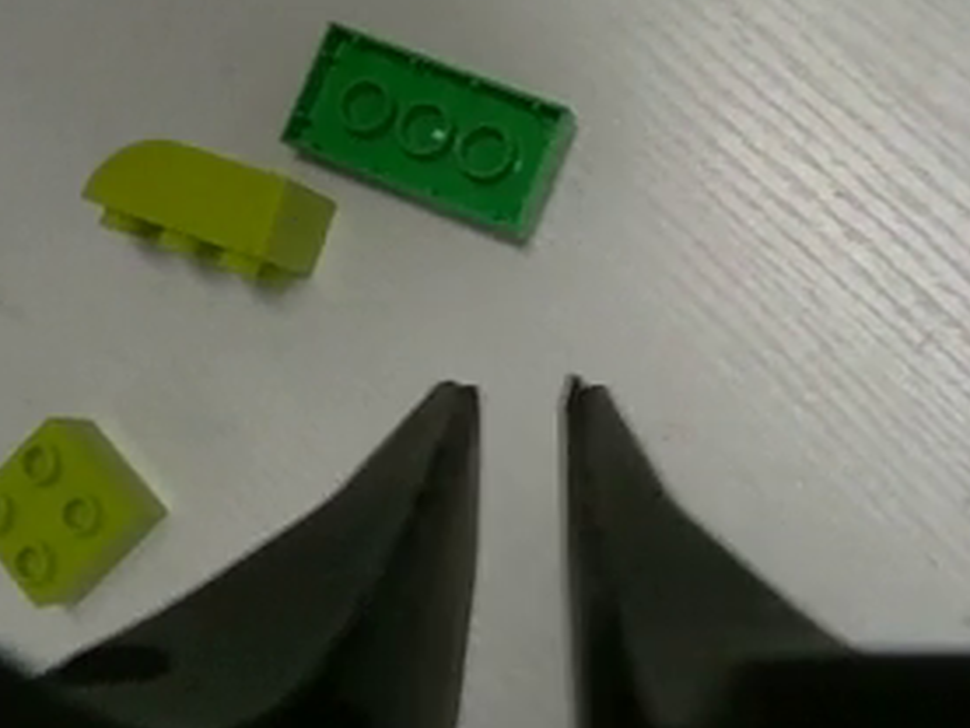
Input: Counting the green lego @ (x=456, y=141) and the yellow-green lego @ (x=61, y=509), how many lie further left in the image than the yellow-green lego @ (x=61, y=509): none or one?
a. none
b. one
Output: a.
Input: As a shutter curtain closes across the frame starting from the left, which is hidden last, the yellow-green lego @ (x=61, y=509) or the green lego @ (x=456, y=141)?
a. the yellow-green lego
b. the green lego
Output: b.
